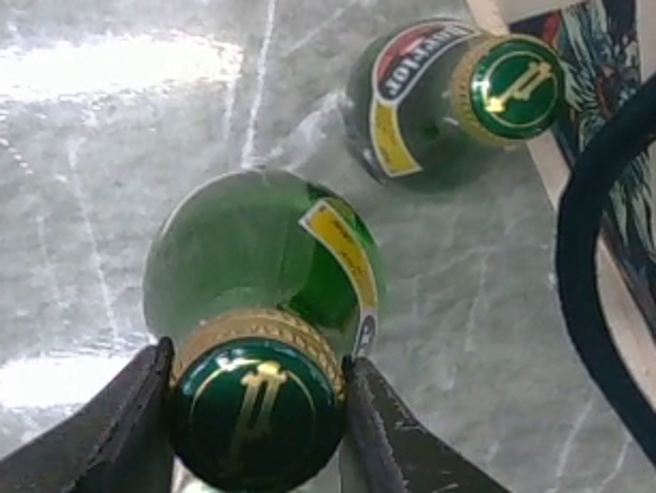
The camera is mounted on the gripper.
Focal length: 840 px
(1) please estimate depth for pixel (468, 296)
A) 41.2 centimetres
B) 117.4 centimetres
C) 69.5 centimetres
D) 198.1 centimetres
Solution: A)
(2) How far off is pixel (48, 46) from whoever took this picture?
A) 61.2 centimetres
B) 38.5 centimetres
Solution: B)
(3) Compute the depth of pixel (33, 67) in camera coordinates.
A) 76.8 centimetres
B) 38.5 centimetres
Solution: B)
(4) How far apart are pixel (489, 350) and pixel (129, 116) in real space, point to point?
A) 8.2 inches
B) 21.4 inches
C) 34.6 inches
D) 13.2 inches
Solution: A)
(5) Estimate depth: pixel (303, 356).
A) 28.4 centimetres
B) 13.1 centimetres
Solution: B)
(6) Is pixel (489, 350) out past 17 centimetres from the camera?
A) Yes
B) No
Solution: A)
